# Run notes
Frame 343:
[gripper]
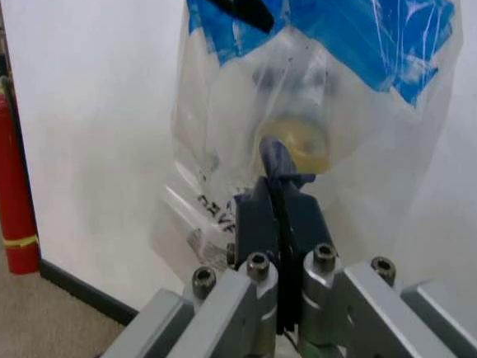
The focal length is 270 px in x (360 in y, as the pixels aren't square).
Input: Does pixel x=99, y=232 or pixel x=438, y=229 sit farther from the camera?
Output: pixel x=99, y=232
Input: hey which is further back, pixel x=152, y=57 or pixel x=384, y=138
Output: pixel x=152, y=57
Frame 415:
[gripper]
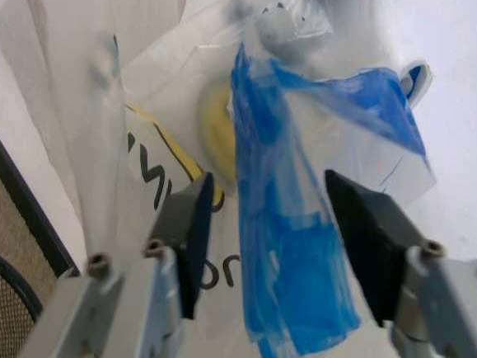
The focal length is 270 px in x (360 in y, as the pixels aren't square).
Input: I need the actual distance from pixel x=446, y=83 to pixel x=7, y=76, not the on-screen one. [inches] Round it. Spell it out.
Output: twenty-nine inches
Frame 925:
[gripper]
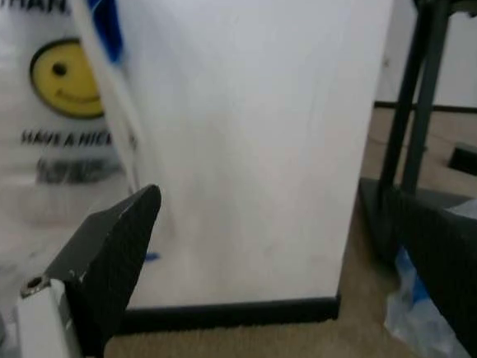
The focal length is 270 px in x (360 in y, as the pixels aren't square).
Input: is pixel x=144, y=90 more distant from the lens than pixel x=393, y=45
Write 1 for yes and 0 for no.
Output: 0
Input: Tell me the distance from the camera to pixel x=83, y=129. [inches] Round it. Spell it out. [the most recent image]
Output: seventeen inches
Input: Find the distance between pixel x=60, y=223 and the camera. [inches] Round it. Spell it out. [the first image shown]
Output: thirty inches
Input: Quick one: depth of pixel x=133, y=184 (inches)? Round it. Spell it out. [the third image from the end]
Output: twenty-four inches
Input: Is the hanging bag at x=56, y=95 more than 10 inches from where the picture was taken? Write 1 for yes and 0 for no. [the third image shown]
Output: 1
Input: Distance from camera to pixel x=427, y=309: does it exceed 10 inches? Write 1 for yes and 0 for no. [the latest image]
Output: 1
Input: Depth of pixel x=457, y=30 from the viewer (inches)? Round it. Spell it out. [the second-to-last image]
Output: ten inches
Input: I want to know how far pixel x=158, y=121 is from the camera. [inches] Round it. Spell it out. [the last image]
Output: eighteen inches
